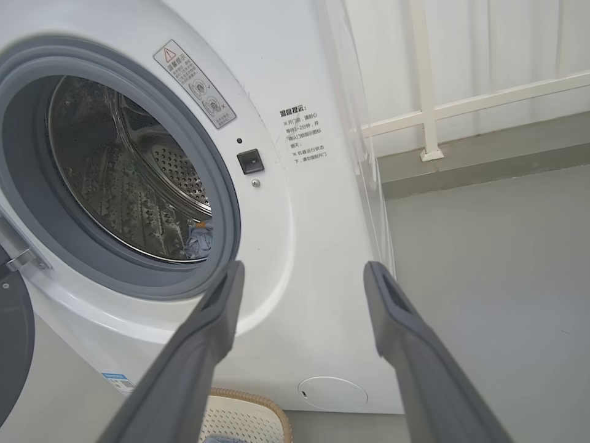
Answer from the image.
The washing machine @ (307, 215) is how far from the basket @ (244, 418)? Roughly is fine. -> Roughly 0.35 metres in a straight line.
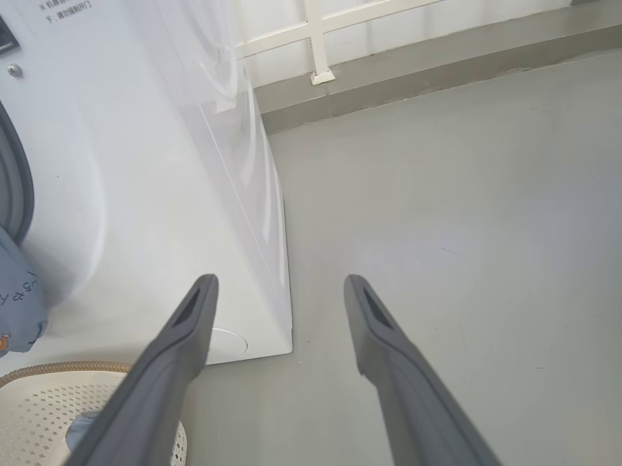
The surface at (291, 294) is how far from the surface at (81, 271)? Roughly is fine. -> Roughly 0.32 metres in a straight line.
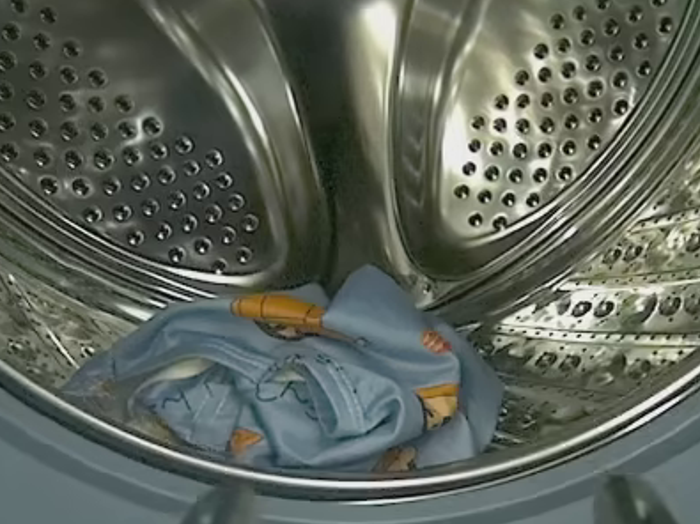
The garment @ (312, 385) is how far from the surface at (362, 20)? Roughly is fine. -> Roughly 0.21 metres in a straight line.
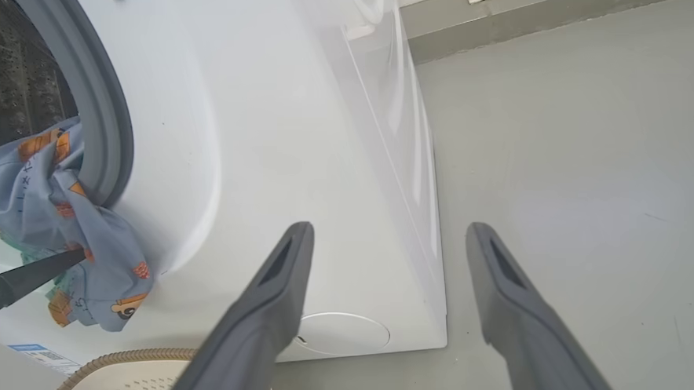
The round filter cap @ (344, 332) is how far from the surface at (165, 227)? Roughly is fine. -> Roughly 0.20 metres in a straight line.
